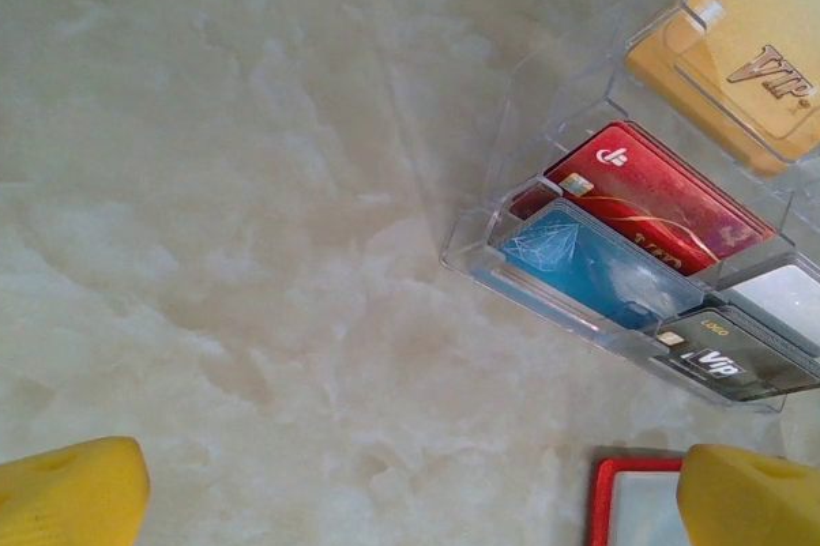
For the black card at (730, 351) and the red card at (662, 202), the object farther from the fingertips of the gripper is the black card.
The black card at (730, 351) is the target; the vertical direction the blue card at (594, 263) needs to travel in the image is down.
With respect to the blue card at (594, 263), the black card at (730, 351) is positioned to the right in the frame.
